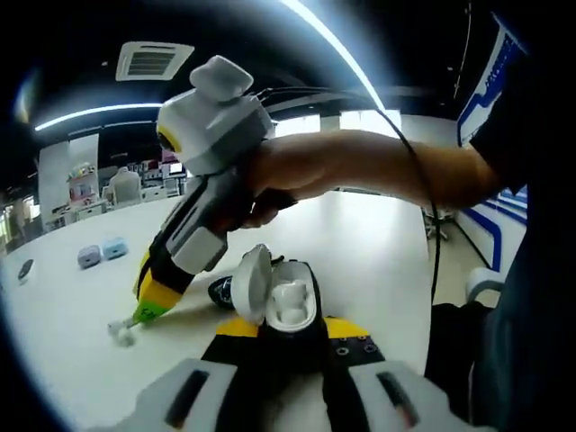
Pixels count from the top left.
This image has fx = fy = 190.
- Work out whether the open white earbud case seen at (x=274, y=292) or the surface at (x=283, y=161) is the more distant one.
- The surface at (x=283, y=161).
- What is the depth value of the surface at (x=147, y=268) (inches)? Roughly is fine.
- 5in.
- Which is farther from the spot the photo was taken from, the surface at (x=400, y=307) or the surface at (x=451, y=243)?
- The surface at (x=451, y=243).
